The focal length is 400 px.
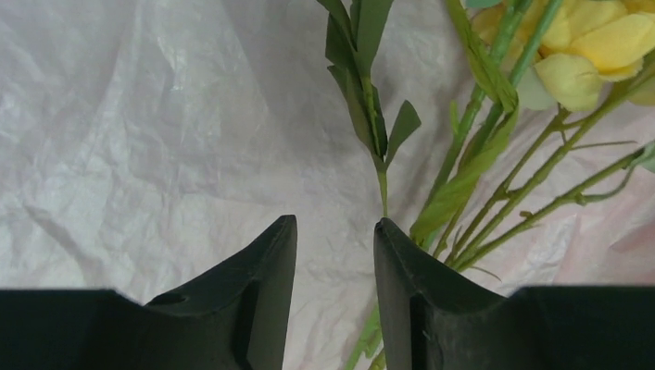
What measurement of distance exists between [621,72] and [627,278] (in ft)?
0.480

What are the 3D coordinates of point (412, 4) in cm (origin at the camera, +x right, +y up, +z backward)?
(3.2, 6.8, -14.6)

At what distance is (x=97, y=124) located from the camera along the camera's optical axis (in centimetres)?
14.1

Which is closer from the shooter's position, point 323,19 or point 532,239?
point 323,19

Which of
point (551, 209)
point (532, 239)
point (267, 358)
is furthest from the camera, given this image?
point (532, 239)

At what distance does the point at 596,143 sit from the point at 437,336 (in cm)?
19.3

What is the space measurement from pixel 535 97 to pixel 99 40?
160mm

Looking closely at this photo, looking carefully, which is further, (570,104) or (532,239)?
(532,239)

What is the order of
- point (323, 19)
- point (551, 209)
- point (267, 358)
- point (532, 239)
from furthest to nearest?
1. point (532, 239)
2. point (551, 209)
3. point (323, 19)
4. point (267, 358)

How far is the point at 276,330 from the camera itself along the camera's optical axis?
3.92 inches

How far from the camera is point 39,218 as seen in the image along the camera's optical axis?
5.81 inches

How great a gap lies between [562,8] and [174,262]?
18.1cm

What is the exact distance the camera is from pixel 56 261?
0.517 feet

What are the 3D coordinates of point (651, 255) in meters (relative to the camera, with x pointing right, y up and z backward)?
(0.182, -0.040, -0.217)

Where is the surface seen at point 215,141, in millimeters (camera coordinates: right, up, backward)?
(-43, 17, -156)

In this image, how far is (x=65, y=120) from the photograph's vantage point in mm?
136

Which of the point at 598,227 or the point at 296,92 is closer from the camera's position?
the point at 296,92

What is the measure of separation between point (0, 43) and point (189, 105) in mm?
56

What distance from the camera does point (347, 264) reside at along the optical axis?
0.662 ft

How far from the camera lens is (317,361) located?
23.4cm

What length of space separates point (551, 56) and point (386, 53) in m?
0.059

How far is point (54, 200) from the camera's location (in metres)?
0.146

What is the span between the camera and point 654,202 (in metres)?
0.221
